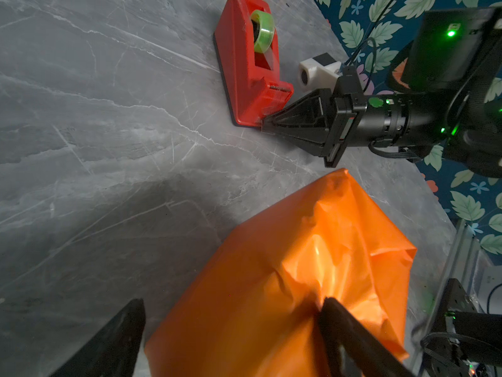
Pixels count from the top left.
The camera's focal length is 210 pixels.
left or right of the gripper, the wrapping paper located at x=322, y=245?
Right.
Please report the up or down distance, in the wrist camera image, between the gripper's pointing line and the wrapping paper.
Up: 0.8in.
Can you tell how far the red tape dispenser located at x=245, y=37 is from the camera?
10.1in.
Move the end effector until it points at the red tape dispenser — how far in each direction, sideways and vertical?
Right: 0.4in, up: 5.0in.
